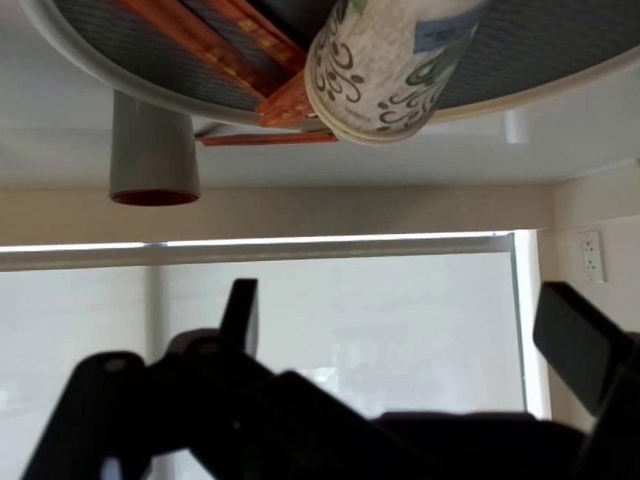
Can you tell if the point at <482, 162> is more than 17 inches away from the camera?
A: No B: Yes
B: Yes
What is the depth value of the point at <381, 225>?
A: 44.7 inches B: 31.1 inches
A: 44.7 inches
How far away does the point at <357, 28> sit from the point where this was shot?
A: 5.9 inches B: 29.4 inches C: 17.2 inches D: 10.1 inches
D: 10.1 inches
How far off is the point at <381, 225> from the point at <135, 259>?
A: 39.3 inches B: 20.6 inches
B: 20.6 inches
